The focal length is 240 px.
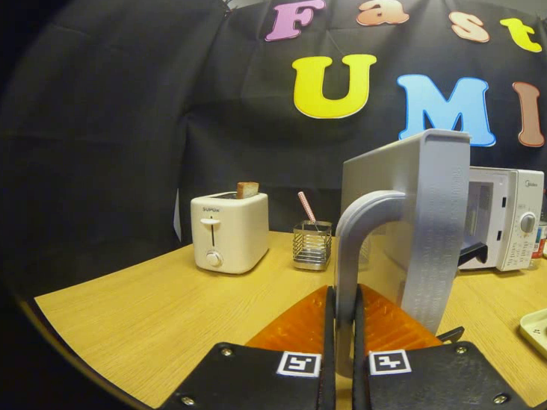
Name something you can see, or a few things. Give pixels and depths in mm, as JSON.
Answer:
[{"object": "cream toaster", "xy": [229, 231], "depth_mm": 460}, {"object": "white microwave door", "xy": [431, 227], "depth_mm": 94}]

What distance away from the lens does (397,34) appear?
0.634 meters

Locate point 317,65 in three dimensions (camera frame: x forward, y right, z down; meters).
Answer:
(0.761, 0.128, -0.592)

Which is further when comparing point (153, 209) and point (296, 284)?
point (153, 209)

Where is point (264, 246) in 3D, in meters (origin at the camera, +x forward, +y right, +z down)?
(0.583, -0.026, 0.112)

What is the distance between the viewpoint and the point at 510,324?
174 mm

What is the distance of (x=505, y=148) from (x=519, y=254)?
506mm

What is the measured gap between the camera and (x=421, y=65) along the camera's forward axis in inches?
24.08

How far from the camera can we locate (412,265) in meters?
0.099

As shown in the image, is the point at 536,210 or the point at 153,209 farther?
the point at 153,209

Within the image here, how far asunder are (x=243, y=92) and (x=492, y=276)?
40.39 inches

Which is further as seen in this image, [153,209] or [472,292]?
[153,209]

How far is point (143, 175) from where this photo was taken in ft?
2.598

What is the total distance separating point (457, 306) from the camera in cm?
26.7

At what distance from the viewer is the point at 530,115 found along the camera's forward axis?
0.447 metres

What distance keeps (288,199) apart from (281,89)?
0.463 metres

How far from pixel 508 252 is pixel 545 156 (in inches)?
24.68

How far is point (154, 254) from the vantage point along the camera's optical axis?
0.863 m
